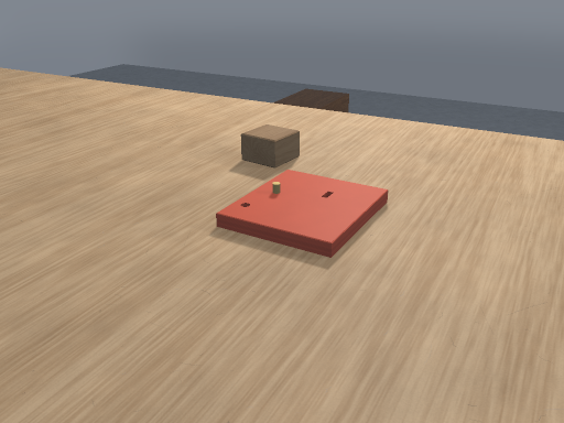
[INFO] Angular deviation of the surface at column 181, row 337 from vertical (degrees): 90 deg
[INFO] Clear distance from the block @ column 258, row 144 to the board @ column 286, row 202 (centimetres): 2.9 cm
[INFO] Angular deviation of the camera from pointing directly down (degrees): 65 deg
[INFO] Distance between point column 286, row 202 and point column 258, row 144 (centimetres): 10.1 cm
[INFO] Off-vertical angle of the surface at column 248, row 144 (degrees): 0 deg
